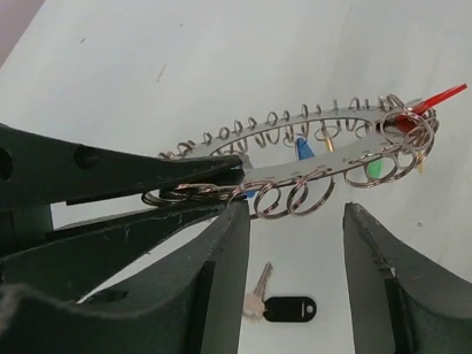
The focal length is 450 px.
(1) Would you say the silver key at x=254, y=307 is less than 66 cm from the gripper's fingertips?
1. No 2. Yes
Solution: 2
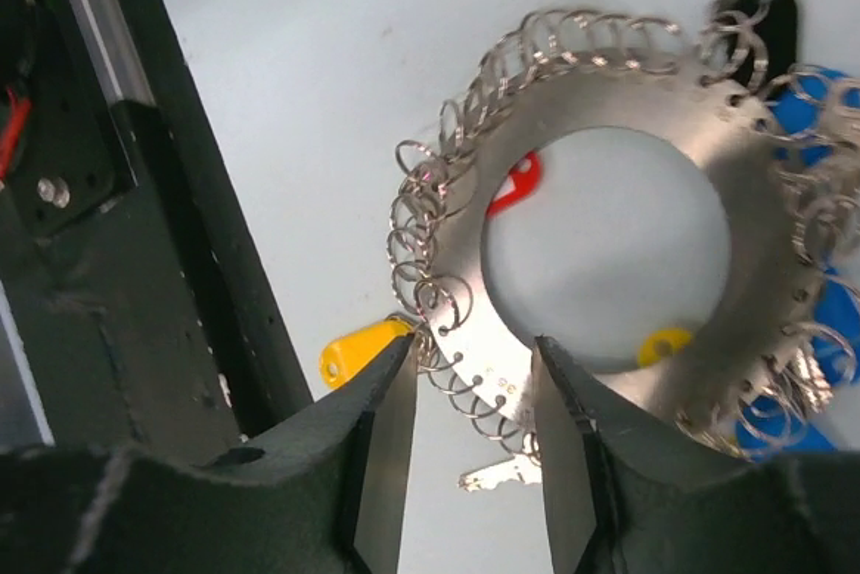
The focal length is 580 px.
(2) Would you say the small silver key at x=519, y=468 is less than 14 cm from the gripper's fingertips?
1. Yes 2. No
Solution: 1
